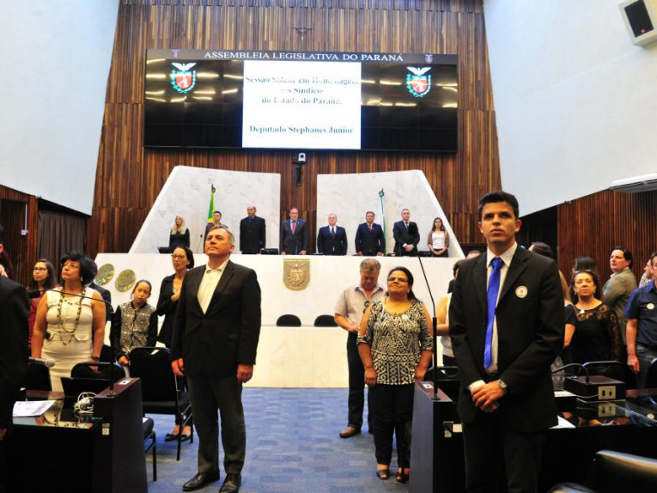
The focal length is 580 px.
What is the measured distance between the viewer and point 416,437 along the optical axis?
2.88 metres

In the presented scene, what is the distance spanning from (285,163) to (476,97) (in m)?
4.38

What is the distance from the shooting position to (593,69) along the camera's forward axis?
29.7 ft

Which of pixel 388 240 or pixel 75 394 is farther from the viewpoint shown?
pixel 388 240

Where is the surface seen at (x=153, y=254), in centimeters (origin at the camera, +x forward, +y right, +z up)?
(825, -252, -12)

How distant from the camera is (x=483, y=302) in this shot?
215cm

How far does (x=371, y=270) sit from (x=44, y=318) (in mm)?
2290

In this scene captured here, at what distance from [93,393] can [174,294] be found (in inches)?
54.4

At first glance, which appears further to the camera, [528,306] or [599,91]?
[599,91]

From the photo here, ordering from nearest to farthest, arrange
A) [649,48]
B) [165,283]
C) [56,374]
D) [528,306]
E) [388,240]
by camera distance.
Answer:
[528,306] → [56,374] → [165,283] → [649,48] → [388,240]

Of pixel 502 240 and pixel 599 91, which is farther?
pixel 599 91

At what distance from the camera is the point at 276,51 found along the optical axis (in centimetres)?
1213

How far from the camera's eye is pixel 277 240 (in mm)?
12134

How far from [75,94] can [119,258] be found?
422cm

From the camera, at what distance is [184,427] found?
170 inches

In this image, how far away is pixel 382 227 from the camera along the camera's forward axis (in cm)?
1165

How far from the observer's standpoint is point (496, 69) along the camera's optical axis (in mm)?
12268

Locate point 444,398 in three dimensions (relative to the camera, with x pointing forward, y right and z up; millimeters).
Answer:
(2623, 523, -684)

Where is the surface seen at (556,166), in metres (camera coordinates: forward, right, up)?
(10.29, 4.01, 1.42)

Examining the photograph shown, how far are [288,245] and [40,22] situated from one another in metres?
5.51

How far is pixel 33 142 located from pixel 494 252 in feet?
31.0

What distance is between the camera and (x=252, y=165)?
12.2 m

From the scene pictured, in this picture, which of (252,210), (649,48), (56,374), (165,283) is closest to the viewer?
(56,374)
